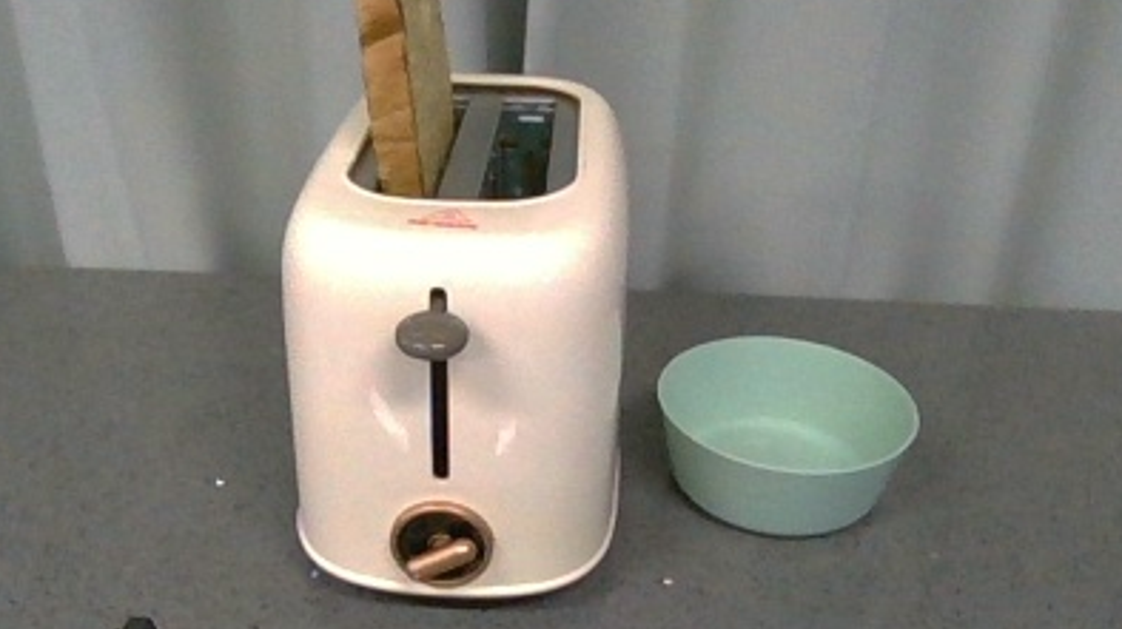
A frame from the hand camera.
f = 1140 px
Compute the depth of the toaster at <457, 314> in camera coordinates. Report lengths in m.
about 0.388 m
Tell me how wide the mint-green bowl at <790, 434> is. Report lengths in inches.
about 4.5 in
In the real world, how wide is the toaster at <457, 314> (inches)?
about 4.8 in
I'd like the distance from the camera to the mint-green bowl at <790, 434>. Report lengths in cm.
about 57.7 cm
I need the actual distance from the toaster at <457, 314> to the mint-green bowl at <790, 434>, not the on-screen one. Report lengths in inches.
about 9.9 in
